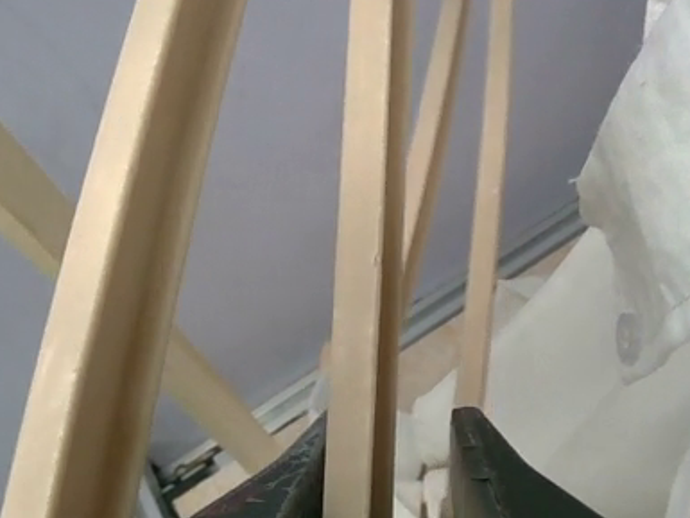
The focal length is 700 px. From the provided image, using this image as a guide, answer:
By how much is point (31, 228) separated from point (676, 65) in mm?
229

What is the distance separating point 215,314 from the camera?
1.697 ft

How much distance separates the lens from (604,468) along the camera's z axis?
38.7 centimetres

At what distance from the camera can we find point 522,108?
0.535 metres

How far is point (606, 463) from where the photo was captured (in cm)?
38.8

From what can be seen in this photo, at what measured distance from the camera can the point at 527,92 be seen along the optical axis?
0.527 meters

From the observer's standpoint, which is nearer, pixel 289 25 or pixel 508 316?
pixel 289 25

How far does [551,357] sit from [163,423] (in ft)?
1.029

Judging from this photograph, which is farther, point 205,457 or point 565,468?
point 205,457

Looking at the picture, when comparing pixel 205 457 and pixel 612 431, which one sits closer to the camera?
pixel 612 431

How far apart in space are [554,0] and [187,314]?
0.334 metres

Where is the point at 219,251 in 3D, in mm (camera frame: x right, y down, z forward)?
(-83, -4, 485)

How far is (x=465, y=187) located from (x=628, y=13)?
17.7 cm

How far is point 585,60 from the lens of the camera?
53.1 centimetres

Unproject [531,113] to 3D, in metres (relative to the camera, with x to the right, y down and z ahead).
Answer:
(0.145, -0.112, 0.542)

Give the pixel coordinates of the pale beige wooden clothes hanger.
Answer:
[370,336]

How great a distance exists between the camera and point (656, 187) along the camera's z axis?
0.104 metres

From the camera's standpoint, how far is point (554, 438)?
427mm
